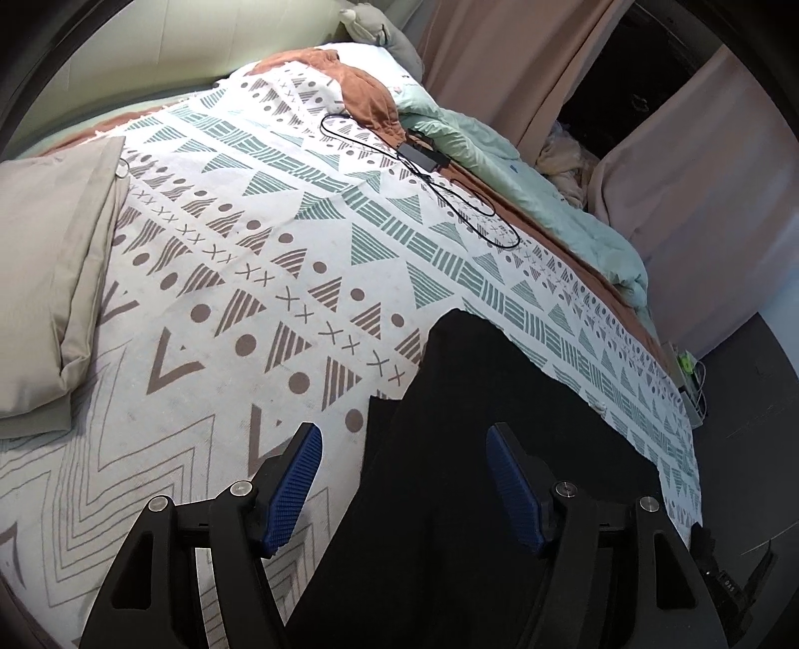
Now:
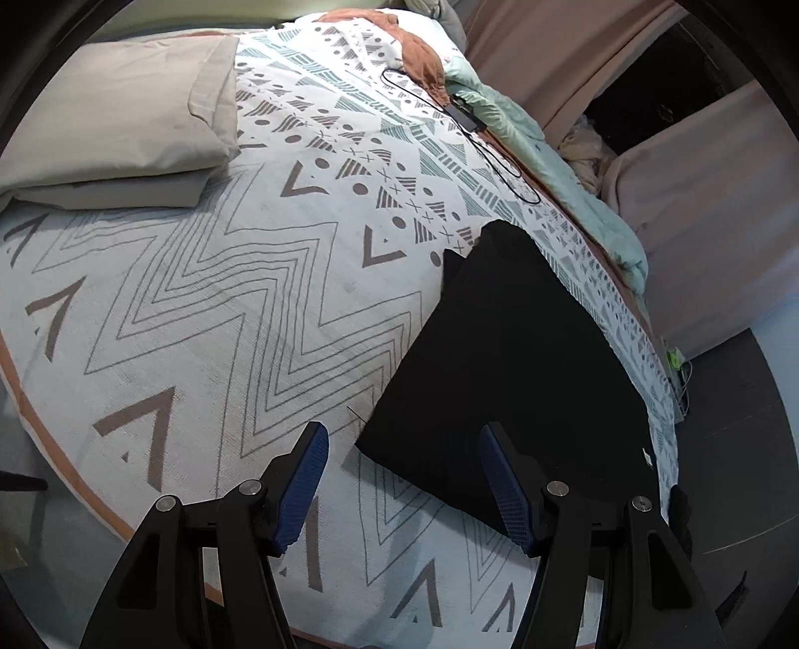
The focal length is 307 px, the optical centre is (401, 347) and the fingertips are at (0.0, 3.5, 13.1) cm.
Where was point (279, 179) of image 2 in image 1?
[144, 368]
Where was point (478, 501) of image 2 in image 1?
out of view
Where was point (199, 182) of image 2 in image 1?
[63, 404]
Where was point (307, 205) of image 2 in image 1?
[176, 400]
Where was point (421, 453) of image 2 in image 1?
out of view
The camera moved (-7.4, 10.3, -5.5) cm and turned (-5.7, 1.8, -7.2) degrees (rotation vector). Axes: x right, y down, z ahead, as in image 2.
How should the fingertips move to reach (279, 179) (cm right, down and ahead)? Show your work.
Same point in image 1: (144, 368)
Lens distortion: too large to triangulate
Depth: about 19.4 cm
Right of the camera: about -9.2 cm
Down from the camera: about -12.7 cm
Offset = (right, down, depth) - fingertips = (-9.2, -12.7, 19.4) - (0.0, 3.5, 13.1) = (-9.2, -16.2, 6.3) cm
Is that point where the fingertips would close? no
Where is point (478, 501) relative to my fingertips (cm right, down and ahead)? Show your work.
Same point in image 1: out of view, so can't triangulate
Depth: about 15.8 cm
Right of the camera: about 4.5 cm
Down from the camera: about 8.9 cm
Offset = (right, down, depth) - fingertips = (4.5, 8.9, 15.8) - (0.0, 3.5, 13.1) = (4.5, 5.4, 2.7) cm
Is that point where the fingertips would close? no
